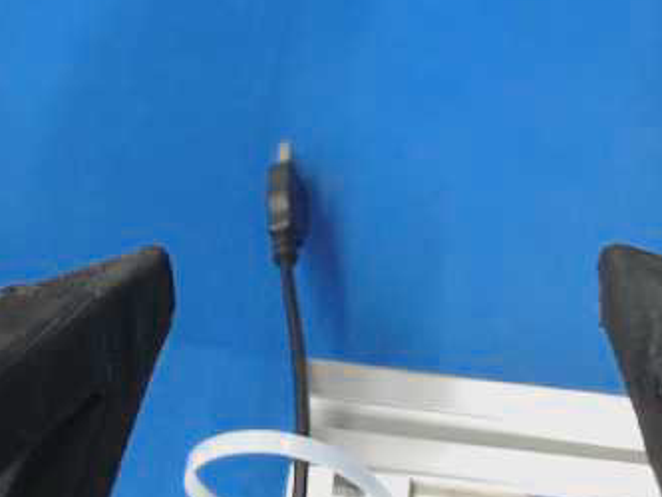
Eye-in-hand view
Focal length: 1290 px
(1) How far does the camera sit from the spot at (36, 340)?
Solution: approx. 4.5 inches
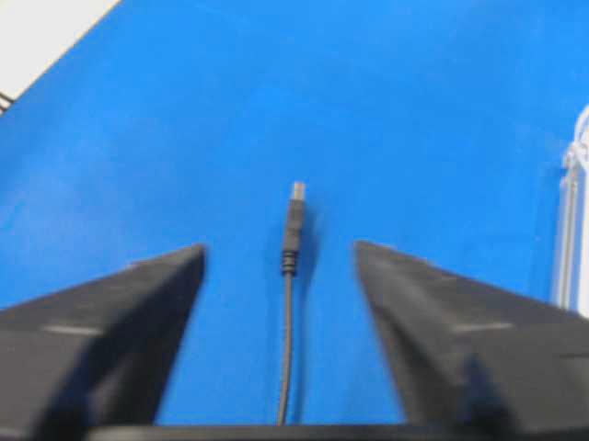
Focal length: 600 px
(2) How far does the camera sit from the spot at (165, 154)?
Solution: approx. 12.1 inches
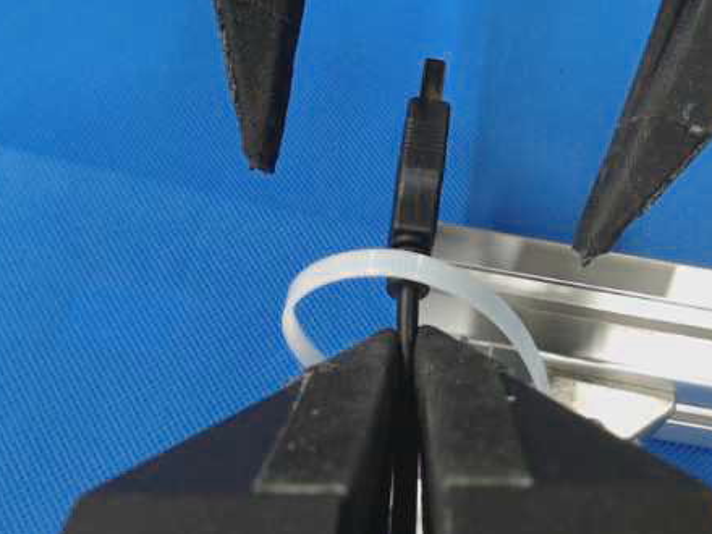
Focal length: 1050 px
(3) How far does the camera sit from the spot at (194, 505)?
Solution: approx. 3.5 inches
